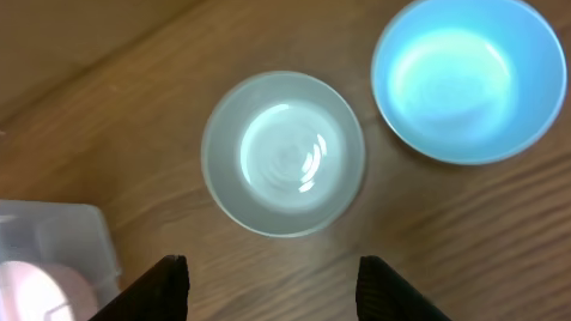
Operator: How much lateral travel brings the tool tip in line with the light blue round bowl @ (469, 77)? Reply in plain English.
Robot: About 15.6 cm right, I think.
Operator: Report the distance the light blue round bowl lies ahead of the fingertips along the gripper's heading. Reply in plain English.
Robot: Roughly 22.1 cm.
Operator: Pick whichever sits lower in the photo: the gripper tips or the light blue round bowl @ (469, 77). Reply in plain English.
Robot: In the photo, the gripper tips appear lower than the light blue round bowl @ (469, 77).
